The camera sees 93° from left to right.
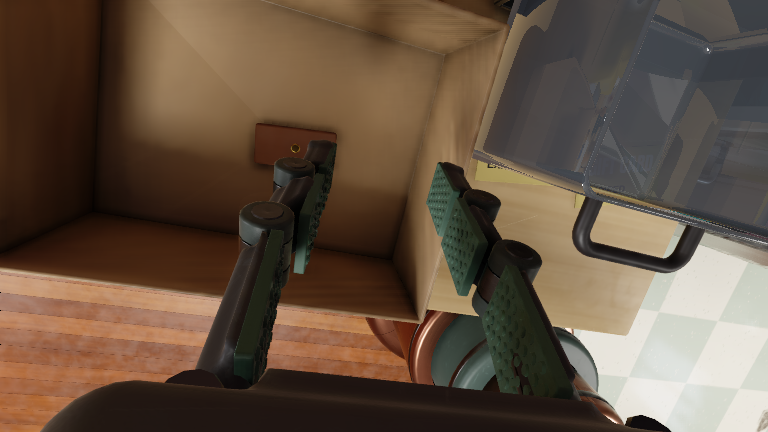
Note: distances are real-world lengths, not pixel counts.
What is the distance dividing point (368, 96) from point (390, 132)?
0.032 meters

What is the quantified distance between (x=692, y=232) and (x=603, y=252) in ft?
0.211

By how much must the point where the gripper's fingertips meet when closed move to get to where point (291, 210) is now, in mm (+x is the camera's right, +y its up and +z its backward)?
(-29, -9, 56)

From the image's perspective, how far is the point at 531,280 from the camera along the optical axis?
0.384 feet

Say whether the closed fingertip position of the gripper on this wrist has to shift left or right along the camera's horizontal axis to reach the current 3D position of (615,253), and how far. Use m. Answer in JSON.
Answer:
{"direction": "right", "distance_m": 0.142}

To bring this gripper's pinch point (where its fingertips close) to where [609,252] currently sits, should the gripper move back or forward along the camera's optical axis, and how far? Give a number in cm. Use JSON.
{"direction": "forward", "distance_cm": 5.6}

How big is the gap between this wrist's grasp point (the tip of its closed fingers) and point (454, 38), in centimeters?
12.8

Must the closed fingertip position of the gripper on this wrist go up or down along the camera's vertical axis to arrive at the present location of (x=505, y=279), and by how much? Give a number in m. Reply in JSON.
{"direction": "down", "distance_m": 0.030}

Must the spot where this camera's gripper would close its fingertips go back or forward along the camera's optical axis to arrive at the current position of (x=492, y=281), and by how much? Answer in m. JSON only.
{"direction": "back", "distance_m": 0.050}

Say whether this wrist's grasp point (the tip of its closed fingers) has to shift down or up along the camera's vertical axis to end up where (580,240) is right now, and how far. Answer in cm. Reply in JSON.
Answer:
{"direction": "down", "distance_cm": 2.6}

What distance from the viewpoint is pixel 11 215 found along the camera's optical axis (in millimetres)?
198

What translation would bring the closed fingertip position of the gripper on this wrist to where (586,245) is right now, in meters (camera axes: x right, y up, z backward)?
(0.121, -0.029, -0.051)

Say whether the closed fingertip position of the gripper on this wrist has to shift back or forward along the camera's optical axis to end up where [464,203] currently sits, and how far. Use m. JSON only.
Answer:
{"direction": "back", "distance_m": 0.023}

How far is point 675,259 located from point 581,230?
0.251ft

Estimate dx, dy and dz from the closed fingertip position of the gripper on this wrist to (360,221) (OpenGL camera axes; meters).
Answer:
(-0.020, -0.016, -0.141)

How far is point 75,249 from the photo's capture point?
0.217 m

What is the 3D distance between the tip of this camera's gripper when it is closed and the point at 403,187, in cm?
14.0

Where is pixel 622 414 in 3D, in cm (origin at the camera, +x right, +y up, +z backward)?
(103.3, -86.0, -159.4)

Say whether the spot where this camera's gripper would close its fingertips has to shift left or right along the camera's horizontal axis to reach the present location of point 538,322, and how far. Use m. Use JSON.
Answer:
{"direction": "right", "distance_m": 0.038}

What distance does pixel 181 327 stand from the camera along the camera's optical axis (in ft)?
3.789
